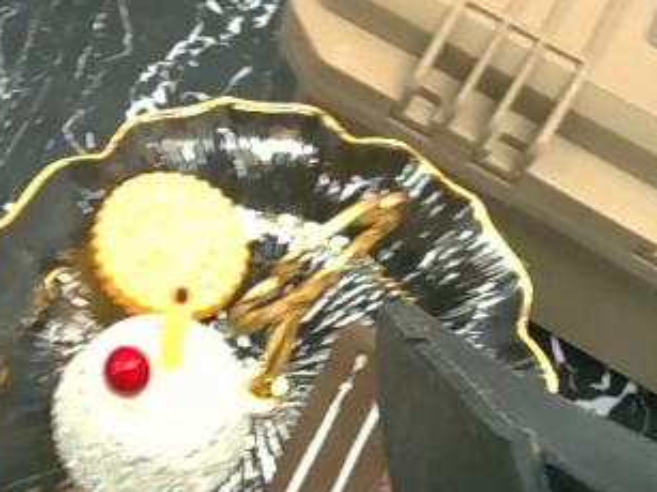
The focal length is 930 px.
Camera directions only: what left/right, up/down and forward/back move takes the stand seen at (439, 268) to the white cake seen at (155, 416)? 0.084 meters to the left / 0.036 meters down / 0.039 meters back
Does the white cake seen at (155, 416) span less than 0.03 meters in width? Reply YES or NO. NO
